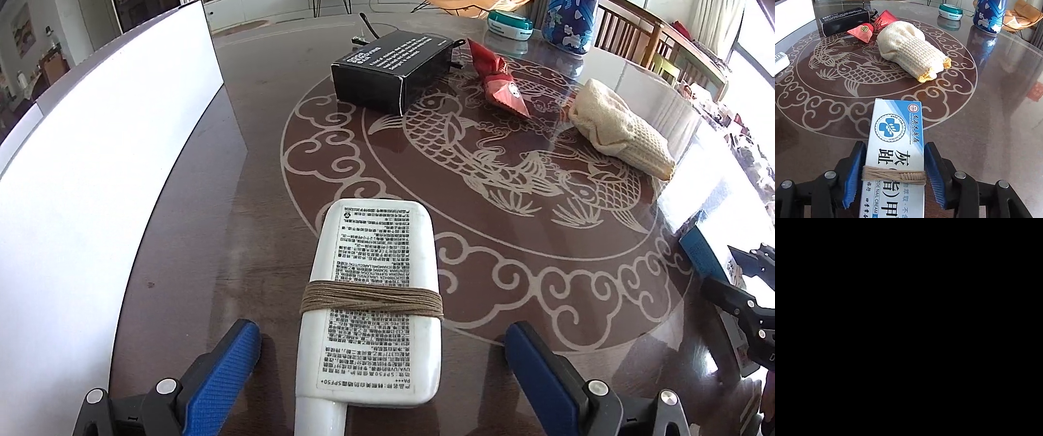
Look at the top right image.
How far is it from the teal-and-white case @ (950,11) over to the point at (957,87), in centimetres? 29 centimetres
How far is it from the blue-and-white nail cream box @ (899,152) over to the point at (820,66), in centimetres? 18 centimetres
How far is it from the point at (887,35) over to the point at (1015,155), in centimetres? 21 centimetres
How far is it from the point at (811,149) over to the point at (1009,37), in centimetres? 54 centimetres
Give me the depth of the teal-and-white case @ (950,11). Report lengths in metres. 0.34 metres
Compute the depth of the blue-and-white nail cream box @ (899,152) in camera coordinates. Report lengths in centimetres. 10 centimetres
